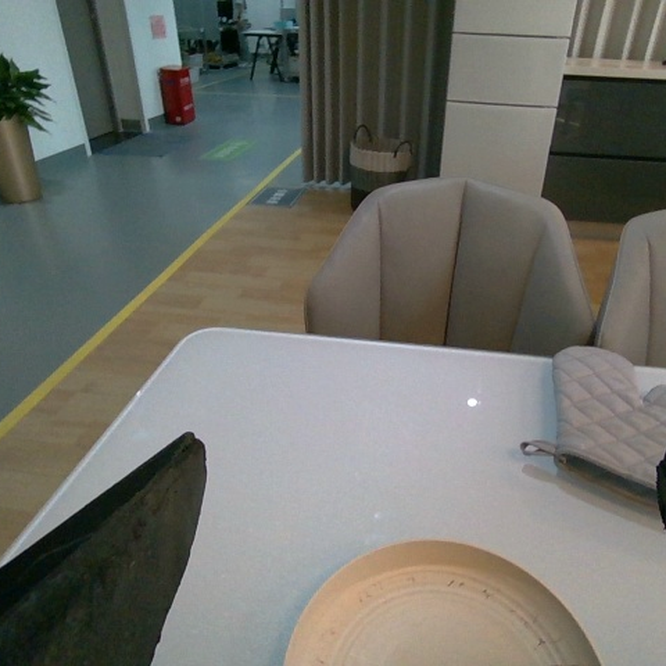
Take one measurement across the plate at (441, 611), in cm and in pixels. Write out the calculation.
Actual size ≈ 19.2 cm
Opposite edges: (310, 602), (561, 602)
Size in pixels = 561 − 310 = 251 px
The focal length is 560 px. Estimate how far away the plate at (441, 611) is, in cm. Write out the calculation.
Depth = focal length × actual size ÷ size in pixels = 560 × 19.2 ÷ 251 = 42.8 cm
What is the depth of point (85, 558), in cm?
6.7
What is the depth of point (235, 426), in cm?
64.5
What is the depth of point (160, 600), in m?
0.084
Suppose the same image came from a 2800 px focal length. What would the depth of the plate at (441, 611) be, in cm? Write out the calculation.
Depth = focal length × actual size ÷ size in pixels = 2800 × 19.2 ÷ 251 = 214.2 cm
